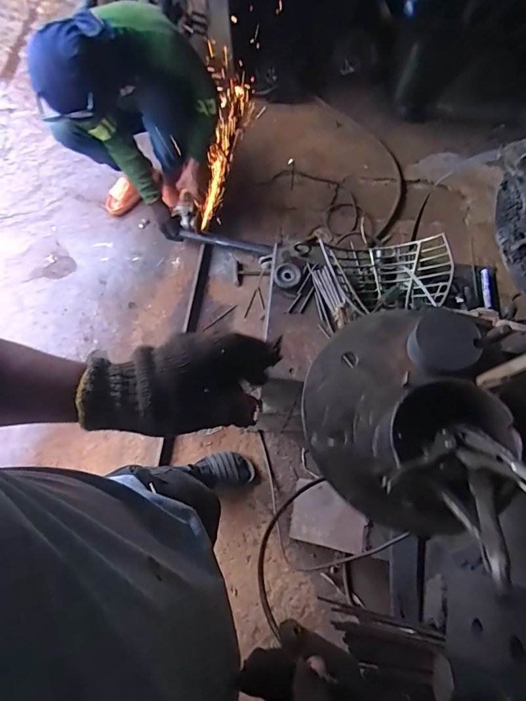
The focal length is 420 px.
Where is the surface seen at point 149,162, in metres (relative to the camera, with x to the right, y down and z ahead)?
(-0.439, -0.725, 1.634)

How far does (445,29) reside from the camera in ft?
4.987

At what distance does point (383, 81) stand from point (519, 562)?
1.863 metres

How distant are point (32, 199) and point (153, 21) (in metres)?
1.024

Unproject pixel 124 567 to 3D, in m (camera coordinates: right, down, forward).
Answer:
(-0.089, 0.140, 0.273)

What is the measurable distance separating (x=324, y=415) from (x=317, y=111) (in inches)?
67.18

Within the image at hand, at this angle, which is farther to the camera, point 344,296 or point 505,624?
point 344,296

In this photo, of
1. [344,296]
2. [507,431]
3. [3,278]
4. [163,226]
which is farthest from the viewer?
[3,278]

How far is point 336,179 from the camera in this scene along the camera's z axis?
5.672 feet

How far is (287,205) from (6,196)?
50.17 inches

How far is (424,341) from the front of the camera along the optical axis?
477mm

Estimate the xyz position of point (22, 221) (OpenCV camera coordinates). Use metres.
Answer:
(-1.008, -0.540, 1.775)

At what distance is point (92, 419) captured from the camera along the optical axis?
0.349 metres

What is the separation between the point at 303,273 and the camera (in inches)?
35.65

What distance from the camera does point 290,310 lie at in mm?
878

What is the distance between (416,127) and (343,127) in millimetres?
310

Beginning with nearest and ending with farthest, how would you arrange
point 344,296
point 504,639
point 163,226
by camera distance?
1. point 504,639
2. point 344,296
3. point 163,226

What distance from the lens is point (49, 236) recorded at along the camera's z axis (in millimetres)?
1695

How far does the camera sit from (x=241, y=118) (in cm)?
176.4

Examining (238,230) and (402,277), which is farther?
(238,230)

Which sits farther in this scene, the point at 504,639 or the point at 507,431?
the point at 504,639

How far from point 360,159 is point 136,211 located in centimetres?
91.3

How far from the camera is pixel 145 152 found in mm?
1620
